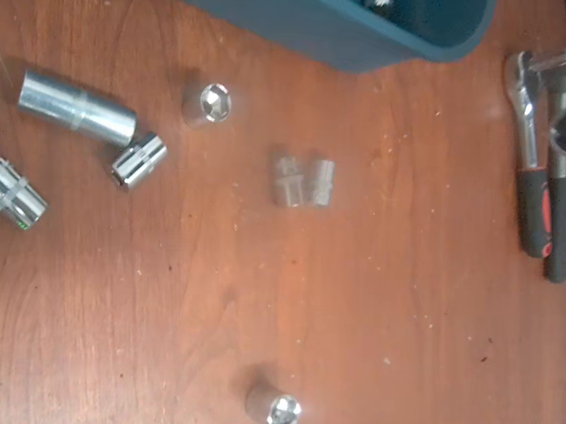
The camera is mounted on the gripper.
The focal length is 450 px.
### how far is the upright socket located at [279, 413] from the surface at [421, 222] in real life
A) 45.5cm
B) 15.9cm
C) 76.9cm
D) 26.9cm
B

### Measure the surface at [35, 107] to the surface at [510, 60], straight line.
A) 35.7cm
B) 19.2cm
A

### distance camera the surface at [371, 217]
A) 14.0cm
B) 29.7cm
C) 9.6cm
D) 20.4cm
B

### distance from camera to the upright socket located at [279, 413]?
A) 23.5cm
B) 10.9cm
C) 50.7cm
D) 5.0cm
A

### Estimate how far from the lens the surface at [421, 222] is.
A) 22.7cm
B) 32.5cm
B

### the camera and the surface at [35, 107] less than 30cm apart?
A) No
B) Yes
B

